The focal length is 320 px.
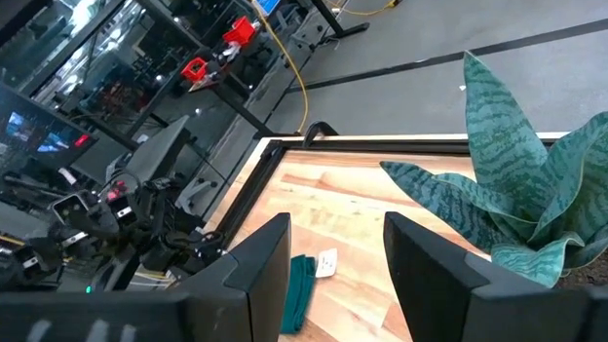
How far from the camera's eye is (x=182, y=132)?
4.304 ft

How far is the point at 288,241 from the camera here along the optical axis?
3.83 inches

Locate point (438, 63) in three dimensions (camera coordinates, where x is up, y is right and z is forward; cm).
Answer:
(70.8, 89.2, 205.5)

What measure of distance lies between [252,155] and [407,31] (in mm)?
2157

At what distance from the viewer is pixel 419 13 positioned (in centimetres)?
260.7

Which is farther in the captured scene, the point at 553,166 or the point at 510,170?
the point at 510,170

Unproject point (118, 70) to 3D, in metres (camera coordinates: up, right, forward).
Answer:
(1.088, -2.009, 3.452)

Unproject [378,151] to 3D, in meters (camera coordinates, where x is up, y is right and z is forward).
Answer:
(0.038, 0.145, 0.612)

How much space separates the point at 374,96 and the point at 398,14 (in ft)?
3.56

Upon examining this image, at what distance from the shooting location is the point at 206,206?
124.66 inches

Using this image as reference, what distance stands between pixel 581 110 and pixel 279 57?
11.889 ft

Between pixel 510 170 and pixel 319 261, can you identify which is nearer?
pixel 510 170

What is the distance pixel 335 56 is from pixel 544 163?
3.25 metres

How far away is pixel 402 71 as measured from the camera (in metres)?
2.27

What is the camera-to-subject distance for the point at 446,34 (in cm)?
217.2

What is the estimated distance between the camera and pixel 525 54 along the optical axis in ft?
5.29

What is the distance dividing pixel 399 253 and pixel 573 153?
0.17 m

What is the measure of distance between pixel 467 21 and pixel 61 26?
3760 millimetres

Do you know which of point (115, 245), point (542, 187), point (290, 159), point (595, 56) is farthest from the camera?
point (595, 56)

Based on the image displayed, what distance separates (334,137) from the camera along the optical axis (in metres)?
0.73

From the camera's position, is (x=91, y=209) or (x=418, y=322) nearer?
(x=418, y=322)

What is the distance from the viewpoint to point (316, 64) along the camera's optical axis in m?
3.45

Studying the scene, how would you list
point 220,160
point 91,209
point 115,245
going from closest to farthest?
point 91,209 → point 115,245 → point 220,160
